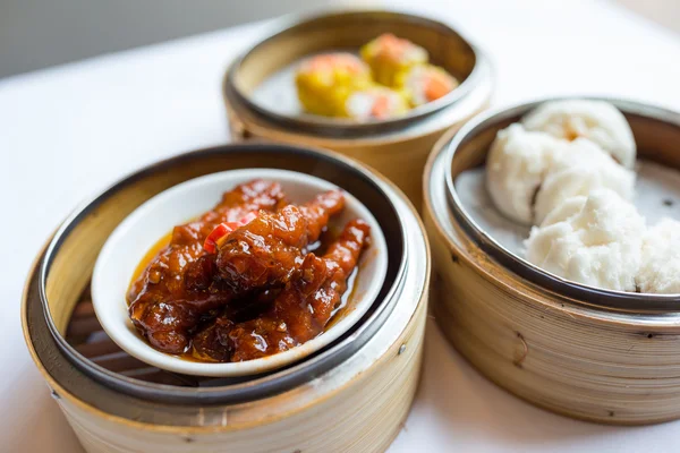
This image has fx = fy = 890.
The segment joining the red chili slice at (224, 232) and the steamed white bun at (591, 241) has a length of 160 millimeters.
The segment joining pixel (16, 202) and the bamboo steamer basket at (347, 136) has a length of 213 millimeters.
The segment joining the metal rim of steamer at (258, 381) and the braised meat in red sauce at (246, 278) has a length of 44 millimeters.
The segment joining pixel (168, 208) and pixel (181, 214) has a length of 8 millimeters.
